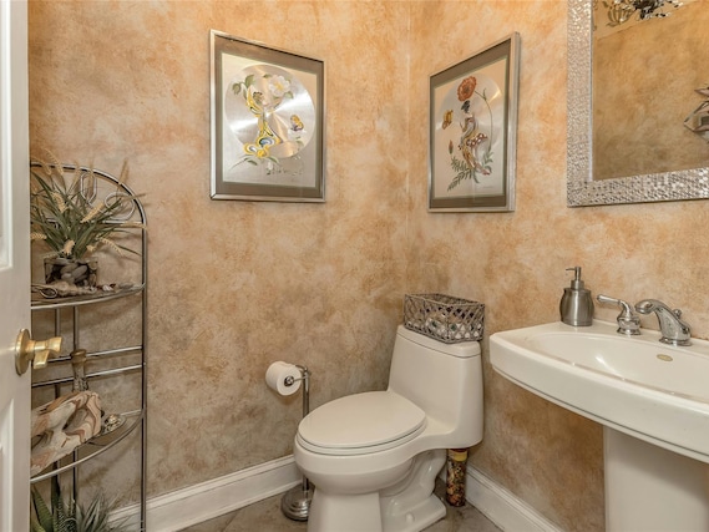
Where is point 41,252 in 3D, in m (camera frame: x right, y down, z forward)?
(-1.00, -0.04, 1.32)

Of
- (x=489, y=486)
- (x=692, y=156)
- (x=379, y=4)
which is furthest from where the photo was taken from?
(x=379, y=4)

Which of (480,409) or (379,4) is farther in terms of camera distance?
(379,4)

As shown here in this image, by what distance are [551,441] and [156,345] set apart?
57.1 inches

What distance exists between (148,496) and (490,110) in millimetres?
1957

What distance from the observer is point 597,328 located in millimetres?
1189

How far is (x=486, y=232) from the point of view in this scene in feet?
5.30

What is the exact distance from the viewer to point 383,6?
1.93m

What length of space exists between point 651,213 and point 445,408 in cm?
93

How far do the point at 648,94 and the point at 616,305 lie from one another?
612 mm

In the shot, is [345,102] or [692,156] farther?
[345,102]

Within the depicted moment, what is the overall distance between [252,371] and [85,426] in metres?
0.63

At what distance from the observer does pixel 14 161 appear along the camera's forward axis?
24.3 inches

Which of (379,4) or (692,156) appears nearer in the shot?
(692,156)

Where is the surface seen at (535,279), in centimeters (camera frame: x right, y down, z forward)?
(64, 5, 143)

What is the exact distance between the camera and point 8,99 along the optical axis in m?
0.59

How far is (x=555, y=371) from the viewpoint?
2.73 feet

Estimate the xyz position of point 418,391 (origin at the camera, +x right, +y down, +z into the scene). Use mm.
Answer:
(257, 506, 1626)

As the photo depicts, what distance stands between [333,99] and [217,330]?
1121mm

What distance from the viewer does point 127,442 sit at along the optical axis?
1509mm

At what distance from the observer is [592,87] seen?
1234 millimetres

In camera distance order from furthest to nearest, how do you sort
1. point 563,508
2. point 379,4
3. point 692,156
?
point 379,4 → point 563,508 → point 692,156

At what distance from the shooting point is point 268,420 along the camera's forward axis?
5.76 ft
